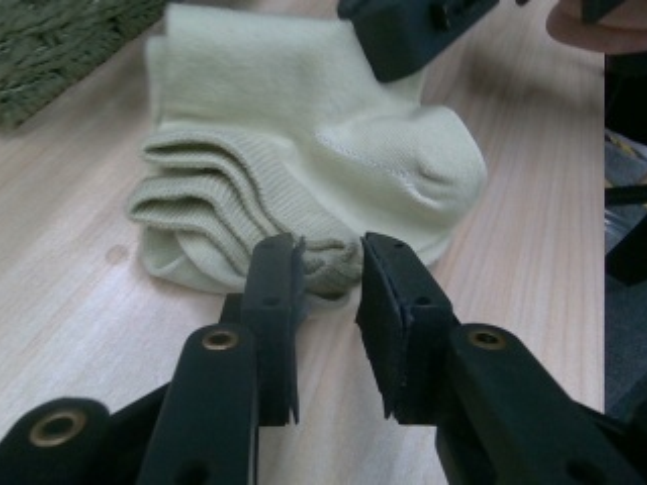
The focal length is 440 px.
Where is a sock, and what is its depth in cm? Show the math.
Location: (304, 130)
Opposite edges: (147, 142), (485, 179)
Apparent size = √((485 − 147)² + (179 − 142)²) = 340 px
Real size ≈ 8.0 cm
Distance = focal length × real size / apparent size = 440 × 8.0 / 340 = 10.4 cm
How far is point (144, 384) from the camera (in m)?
0.11
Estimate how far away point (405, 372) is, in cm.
7.2
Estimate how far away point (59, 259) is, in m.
0.12
